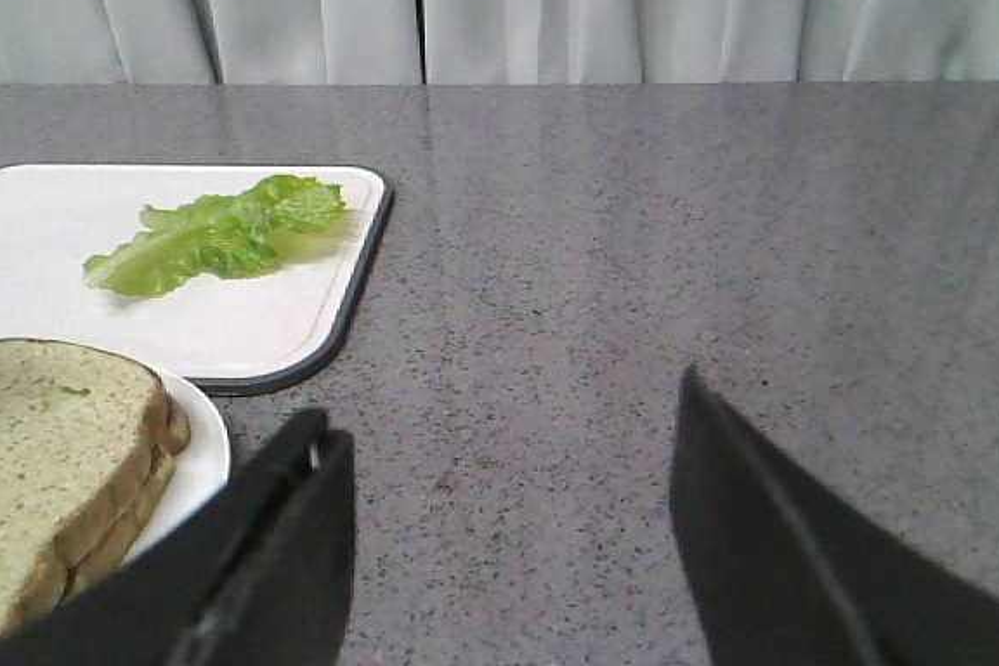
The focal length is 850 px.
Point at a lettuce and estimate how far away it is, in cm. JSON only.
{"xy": [224, 236], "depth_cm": 51.8}
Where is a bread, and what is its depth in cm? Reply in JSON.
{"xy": [63, 432], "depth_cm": 34.8}
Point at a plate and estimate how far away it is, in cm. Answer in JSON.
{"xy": [202, 474], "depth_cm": 36.4}
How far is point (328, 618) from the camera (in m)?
0.103
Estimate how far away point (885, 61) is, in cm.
75.7
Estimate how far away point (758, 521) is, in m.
0.083
